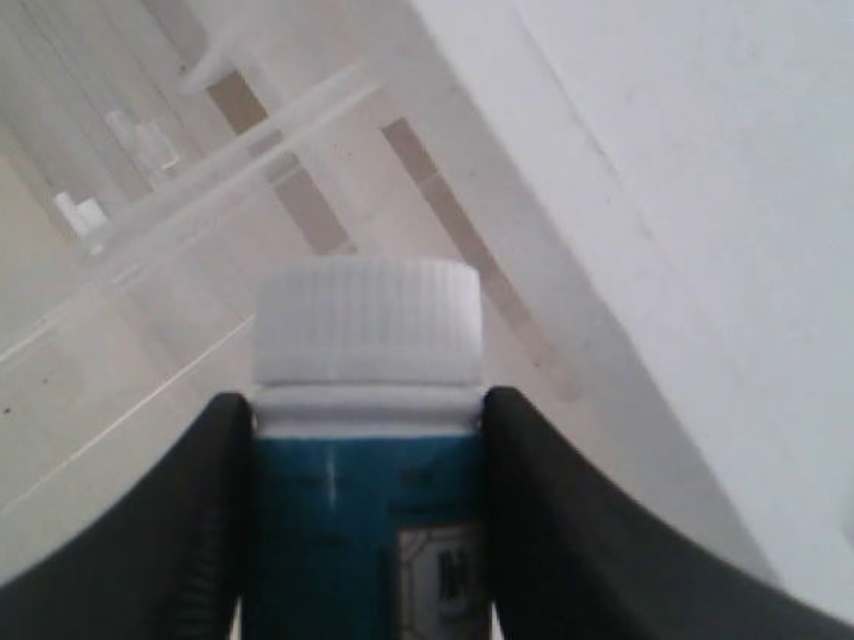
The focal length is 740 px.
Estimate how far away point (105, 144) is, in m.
0.248
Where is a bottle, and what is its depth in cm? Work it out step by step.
Position in the image: (367, 530)
Opposite edges: (253, 448), (480, 448)
Span in pixels = 480 − 253 = 227 px
Physical span ≈ 3.1 cm
Distance = focal length × physical span ÷ span in pixels = 740 × 3.1 ÷ 227 = 10.1 cm
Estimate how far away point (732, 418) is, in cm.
13.4
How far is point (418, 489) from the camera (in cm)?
9.6
